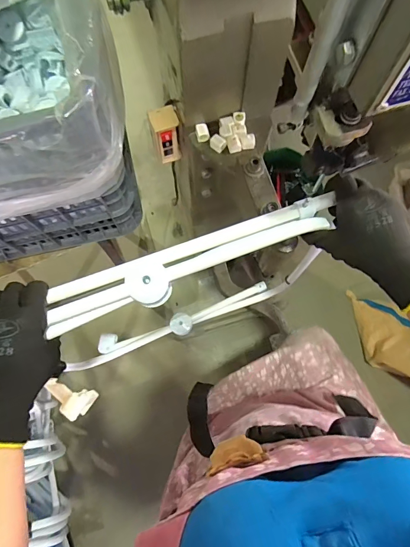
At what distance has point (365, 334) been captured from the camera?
1.406m

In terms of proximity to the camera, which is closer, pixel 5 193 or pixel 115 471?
pixel 5 193

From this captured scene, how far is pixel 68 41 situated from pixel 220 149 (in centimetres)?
26.7

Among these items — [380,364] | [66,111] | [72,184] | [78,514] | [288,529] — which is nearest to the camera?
[288,529]

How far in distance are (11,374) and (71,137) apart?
28.7 cm

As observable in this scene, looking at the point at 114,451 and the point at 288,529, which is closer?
the point at 288,529

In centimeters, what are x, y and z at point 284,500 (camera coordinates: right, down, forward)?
(4.5, 12.7, 19.9)

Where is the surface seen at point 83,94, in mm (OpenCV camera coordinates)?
(-142, -209, 415)

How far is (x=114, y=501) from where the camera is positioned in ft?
4.192

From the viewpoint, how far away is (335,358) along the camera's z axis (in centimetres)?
69.8

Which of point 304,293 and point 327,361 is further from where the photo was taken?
point 304,293

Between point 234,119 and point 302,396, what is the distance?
0.501m

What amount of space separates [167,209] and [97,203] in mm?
812

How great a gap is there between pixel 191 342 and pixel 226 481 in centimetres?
116.0

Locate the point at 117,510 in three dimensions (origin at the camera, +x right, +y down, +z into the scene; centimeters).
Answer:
(-31.0, 84.2, 126.7)

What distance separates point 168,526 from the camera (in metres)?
0.217

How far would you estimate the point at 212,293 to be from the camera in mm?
1369

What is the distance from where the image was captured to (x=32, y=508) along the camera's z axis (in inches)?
42.41

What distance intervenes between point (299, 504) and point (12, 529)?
268 mm

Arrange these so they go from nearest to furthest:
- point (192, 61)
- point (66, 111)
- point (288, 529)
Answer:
point (288, 529), point (66, 111), point (192, 61)

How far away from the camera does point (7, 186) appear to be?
52.5cm

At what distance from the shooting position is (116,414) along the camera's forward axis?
1349 millimetres

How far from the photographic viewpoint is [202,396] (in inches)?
20.86
